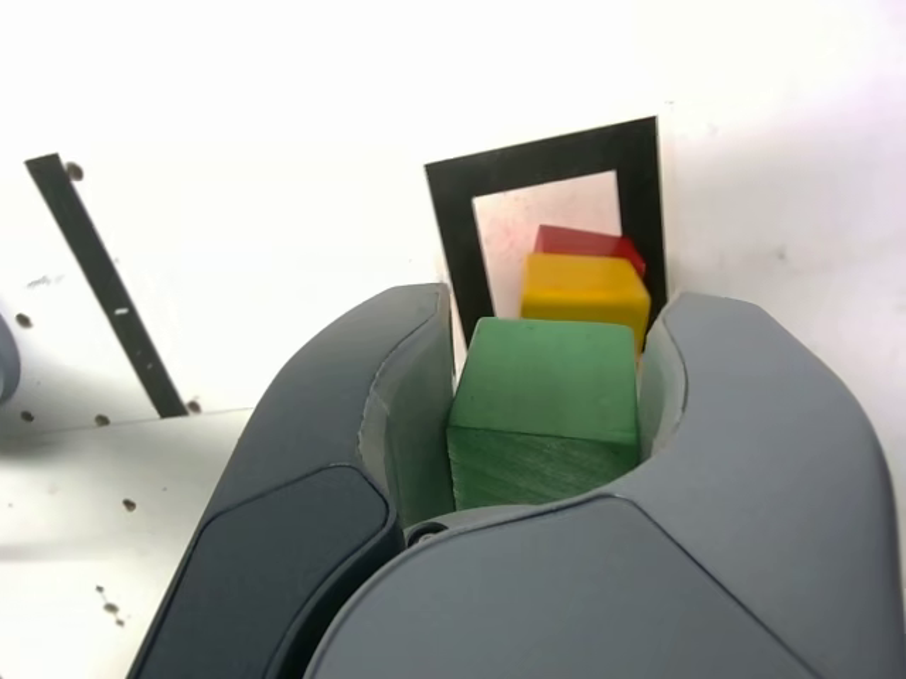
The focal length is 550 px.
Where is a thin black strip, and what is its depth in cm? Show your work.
Pixel: (48, 173)
Edge pixels: (40, 157), (173, 417)
Apparent span = sqrt((173 - 40)**2 + (417 - 157)**2) = 292 px
Actual span ~ 14.9 cm
Distance from the camera = focal length * actual span / apparent span = 550 * 14.9 / 292 = 28.1 cm
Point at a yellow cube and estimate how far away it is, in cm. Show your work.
Pixel: (564, 286)
Edge pixels: (525, 273), (649, 311)
Apparent span = sqrt((649 - 525)**2 + (311 - 273)**2) = 130 px
Actual span ~ 4.2 cm
Distance from the camera = focal length * actual span / apparent span = 550 * 4.2 / 130 = 17.8 cm
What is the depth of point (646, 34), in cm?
20.8
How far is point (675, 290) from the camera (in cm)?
25.0
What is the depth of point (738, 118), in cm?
21.6
